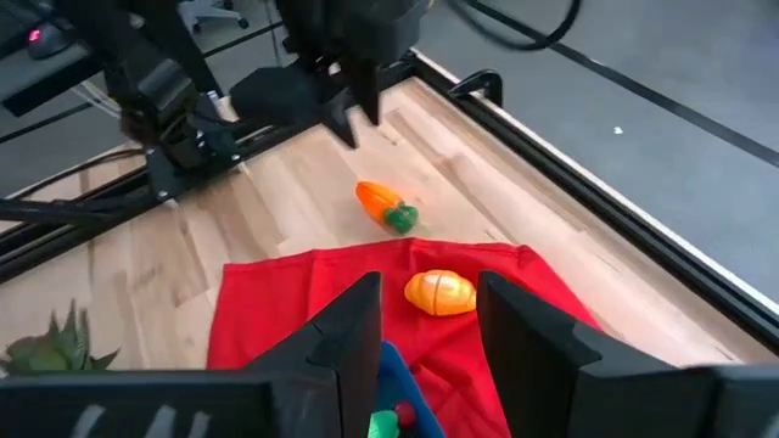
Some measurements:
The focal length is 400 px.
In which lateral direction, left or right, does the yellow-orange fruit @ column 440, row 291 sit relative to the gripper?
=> Right, as far as I can tell.
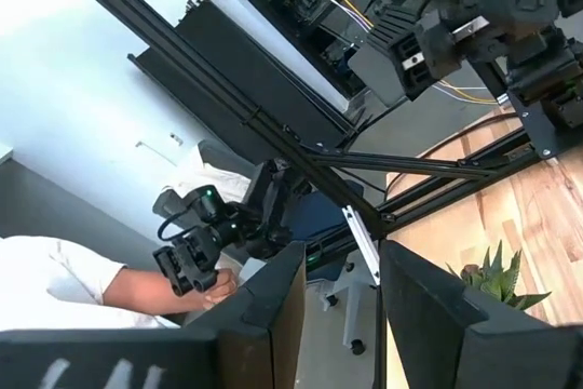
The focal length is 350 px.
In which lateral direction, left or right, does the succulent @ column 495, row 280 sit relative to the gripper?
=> Right, as far as I can tell.
